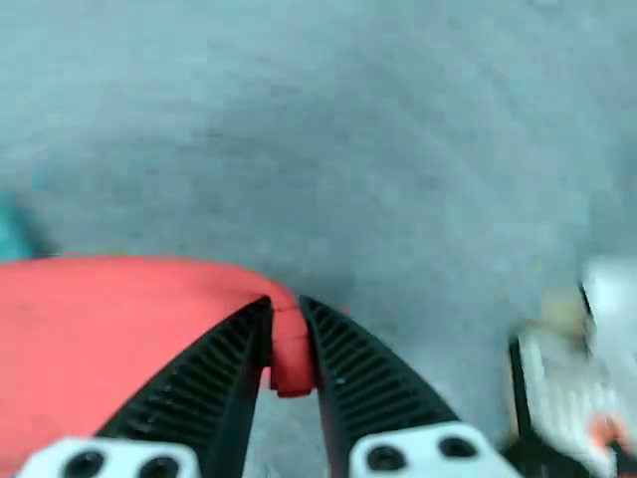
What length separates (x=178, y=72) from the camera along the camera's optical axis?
0.928ft

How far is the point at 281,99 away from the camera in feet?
0.916

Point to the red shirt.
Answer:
(110, 330)

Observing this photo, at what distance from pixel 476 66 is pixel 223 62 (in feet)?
0.509

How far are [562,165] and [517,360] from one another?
0.384ft

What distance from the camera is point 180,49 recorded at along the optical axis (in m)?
0.284

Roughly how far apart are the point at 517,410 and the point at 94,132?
0.980 feet

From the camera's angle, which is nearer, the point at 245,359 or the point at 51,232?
the point at 245,359

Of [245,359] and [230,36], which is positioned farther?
[230,36]

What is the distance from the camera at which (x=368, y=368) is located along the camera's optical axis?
0.097m

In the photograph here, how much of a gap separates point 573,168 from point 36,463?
0.291 metres

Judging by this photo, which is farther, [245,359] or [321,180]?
[321,180]

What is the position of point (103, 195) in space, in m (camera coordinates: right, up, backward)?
(-0.125, 0.023, -0.278)

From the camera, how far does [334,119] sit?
0.277m

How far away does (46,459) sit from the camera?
7.0cm

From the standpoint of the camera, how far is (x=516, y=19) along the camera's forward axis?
28.0 cm

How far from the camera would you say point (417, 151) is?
274 mm

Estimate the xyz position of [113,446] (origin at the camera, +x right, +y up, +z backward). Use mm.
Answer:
(-31, -34, -73)
